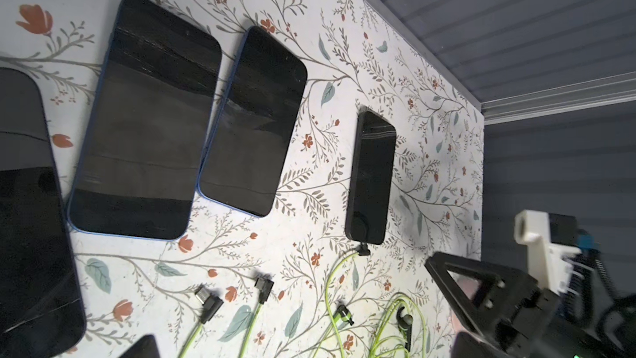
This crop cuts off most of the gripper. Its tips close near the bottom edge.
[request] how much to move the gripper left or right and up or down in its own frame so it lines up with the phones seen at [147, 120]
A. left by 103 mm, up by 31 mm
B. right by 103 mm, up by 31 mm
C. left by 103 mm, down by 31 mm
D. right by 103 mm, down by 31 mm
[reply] A.
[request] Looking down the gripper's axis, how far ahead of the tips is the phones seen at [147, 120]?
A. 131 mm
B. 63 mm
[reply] A.
